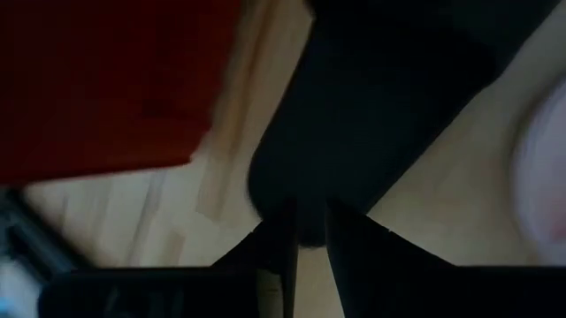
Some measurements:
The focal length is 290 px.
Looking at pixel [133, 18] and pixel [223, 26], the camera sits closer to pixel [133, 18].
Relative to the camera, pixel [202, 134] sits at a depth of 23.5 cm.
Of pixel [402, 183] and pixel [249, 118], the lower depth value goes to pixel [402, 183].
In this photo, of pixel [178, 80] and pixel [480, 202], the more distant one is pixel [178, 80].
